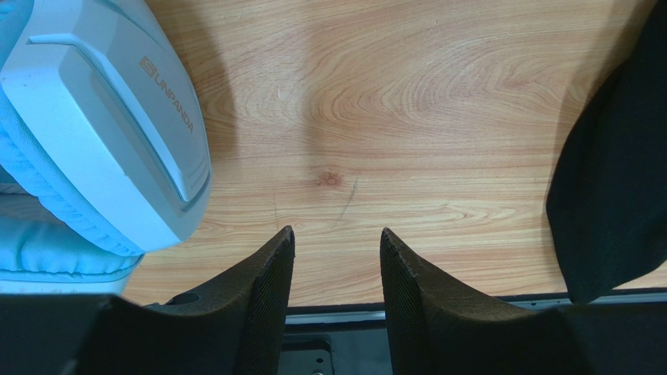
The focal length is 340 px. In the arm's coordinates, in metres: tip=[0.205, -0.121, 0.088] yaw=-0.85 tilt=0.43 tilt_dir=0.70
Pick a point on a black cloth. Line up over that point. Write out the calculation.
Black cloth: pixel (607, 193)
Spot straight below the gripper: (336, 165)
Error right in the picture ≈ 0.178 m
Error up in the picture ≈ -0.014 m
Picture right, in the arm's axes = (cos(yaw), sin(yaw)) = (cos(-0.85), sin(-0.85)) = (0.660, -0.751)
Picture up, in the arm's axes = (-sin(yaw), cos(yaw)) = (0.751, 0.660)
Move = error right × picture right + error up × picture up = 0.178 × (0.660, -0.751) + (-0.014) × (0.751, 0.660) = (0.107, -0.143) m
Target = tip + move = (0.205, -0.121) + (0.107, -0.143) = (0.312, -0.264) m
Distance to move = √(0.107² + (-0.143)²) = 0.179 m
Lined up already (within 0.02 m)? 0.179 ≥ 0.02, so no
